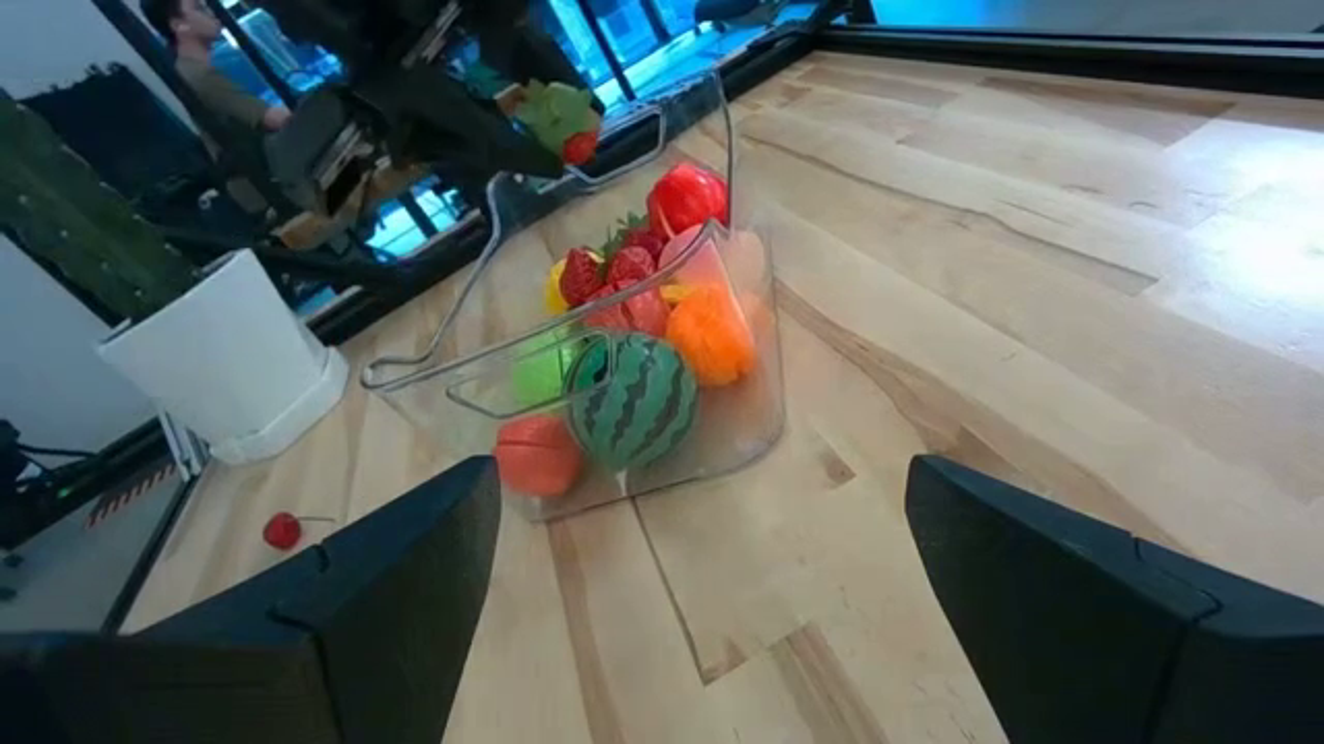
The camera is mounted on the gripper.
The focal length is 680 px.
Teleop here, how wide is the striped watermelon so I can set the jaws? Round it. 2 inches.
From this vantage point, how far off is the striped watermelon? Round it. 11 inches.
